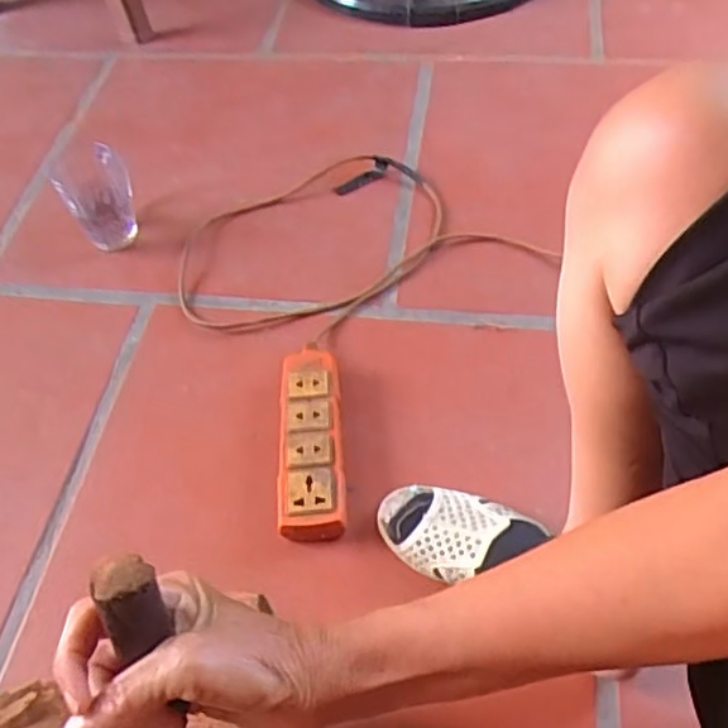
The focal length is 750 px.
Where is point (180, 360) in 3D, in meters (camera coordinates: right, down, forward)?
(-0.205, -0.004, 0.840)

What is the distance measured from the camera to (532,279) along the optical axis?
887 millimetres

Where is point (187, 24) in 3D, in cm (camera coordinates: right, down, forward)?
(-30.6, -58.8, 130.8)

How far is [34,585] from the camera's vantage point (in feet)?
2.31

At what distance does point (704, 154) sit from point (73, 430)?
2.248 ft

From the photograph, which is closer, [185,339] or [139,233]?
[185,339]

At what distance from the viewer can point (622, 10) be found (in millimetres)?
1238

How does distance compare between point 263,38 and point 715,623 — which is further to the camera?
point 263,38

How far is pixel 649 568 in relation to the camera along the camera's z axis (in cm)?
33.0

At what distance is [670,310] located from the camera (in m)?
0.34

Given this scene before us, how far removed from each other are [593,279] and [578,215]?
3.4 cm

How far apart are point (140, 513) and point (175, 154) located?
1.806 feet

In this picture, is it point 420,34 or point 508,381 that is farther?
point 420,34

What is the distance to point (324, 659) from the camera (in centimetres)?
34.0

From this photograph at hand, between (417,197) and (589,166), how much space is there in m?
0.61

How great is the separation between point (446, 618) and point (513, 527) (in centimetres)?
31.3

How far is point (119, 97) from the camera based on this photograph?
115.7 cm

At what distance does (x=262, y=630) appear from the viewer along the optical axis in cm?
34.3

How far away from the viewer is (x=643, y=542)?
1.096 ft

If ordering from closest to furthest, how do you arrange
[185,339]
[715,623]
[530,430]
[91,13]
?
[715,623] → [530,430] → [185,339] → [91,13]

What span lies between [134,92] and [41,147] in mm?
165

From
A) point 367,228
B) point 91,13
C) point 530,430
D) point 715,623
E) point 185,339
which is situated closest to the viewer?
point 715,623

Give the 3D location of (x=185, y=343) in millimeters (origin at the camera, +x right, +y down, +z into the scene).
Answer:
(-203, -24, 858)
